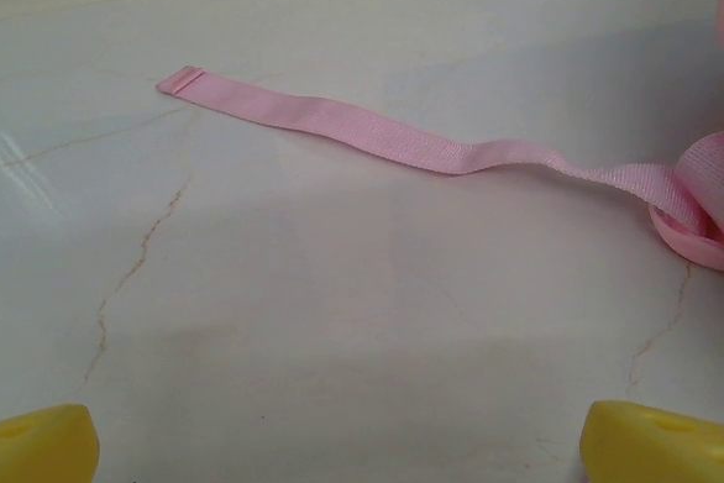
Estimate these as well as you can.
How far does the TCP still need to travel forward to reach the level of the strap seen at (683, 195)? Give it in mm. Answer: About 91 mm.
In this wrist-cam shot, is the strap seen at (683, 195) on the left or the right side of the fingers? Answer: Should be right.
